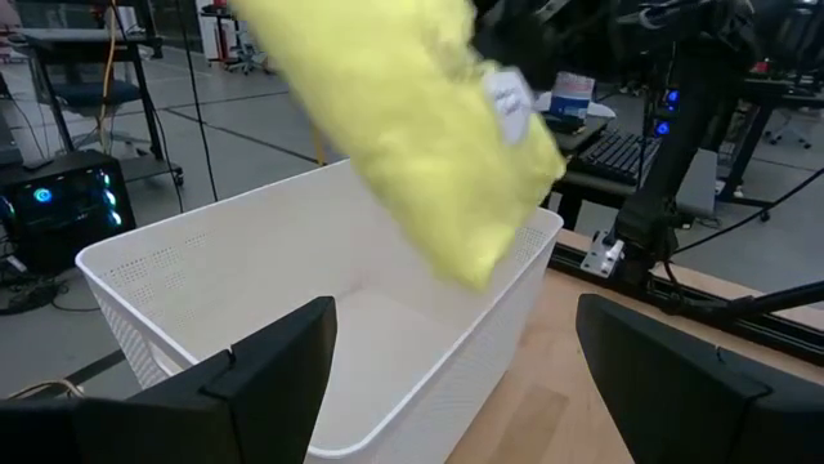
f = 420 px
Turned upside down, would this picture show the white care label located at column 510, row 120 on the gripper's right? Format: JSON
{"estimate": "no"}
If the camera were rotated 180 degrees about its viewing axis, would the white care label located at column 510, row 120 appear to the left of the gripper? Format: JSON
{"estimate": "yes"}
